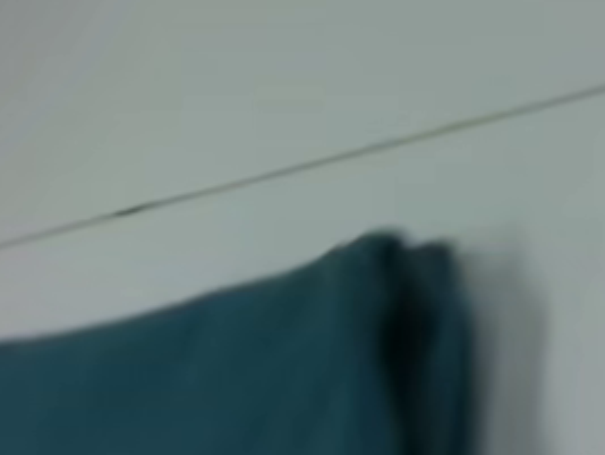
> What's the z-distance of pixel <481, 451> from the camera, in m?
0.329
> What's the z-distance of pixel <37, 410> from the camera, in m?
0.412
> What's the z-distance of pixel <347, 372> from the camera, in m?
0.363
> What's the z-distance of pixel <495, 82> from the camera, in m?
0.412
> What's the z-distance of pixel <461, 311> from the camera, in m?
0.358
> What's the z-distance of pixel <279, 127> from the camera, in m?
0.448
